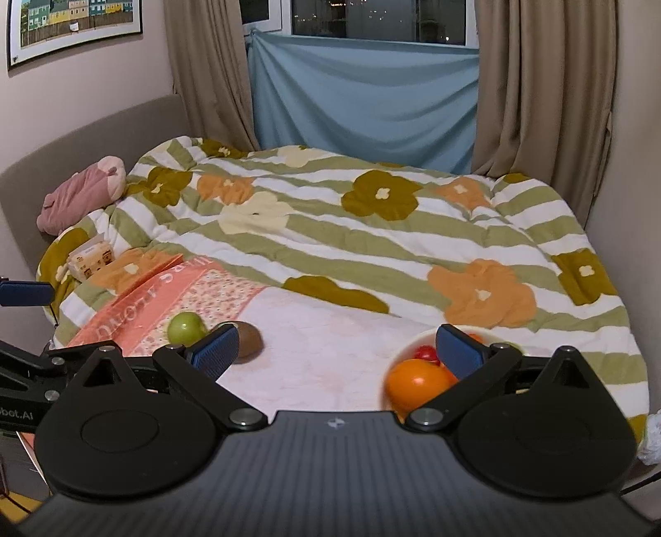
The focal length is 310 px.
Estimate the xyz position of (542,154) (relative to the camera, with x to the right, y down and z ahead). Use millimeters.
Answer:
(816, -400, 970)

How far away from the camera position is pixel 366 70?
49.23 inches

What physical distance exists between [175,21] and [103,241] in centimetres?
124.7

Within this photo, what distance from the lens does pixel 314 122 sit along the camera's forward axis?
1471mm

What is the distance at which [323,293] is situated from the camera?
69.2cm

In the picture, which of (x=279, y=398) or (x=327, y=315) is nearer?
(x=279, y=398)

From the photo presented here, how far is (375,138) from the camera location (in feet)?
4.671

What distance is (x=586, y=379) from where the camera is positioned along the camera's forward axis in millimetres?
58

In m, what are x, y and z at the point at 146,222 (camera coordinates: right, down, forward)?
(-0.632, -0.113, 0.892)

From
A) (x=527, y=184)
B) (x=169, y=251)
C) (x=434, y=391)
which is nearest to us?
(x=434, y=391)

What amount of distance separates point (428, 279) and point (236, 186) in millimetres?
745

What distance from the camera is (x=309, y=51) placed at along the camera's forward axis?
1260 mm

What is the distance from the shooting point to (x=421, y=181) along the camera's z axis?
3.659 feet

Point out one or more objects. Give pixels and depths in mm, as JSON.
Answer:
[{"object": "orange", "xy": [417, 382], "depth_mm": 260}, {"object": "apple", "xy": [186, 329], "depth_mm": 328}, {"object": "bowl", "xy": [407, 347], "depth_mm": 318}]

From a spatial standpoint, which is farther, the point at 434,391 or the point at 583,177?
the point at 583,177

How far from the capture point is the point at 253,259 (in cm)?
81.7

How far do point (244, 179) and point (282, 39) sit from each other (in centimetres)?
80.0

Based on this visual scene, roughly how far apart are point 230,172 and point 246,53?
0.660 metres
